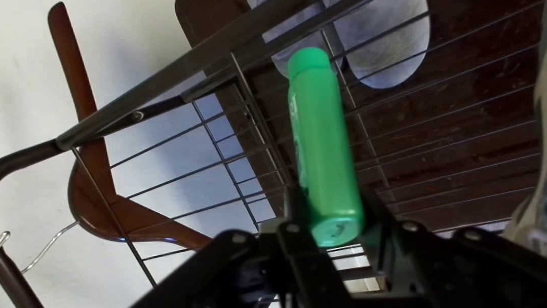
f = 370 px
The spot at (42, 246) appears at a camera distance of 56.4 centimetres.
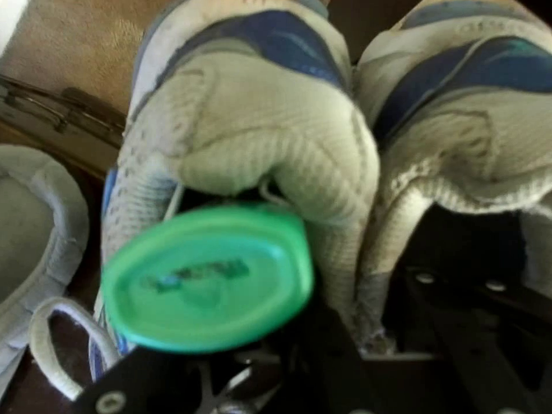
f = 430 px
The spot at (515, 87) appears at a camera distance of 10.2 centimetres.
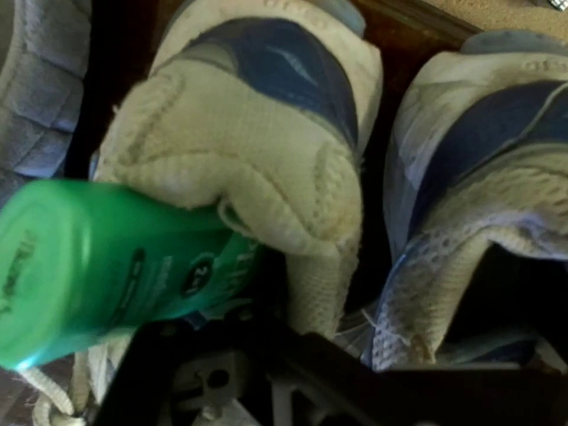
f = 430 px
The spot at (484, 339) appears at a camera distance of 15.9 centimetres.
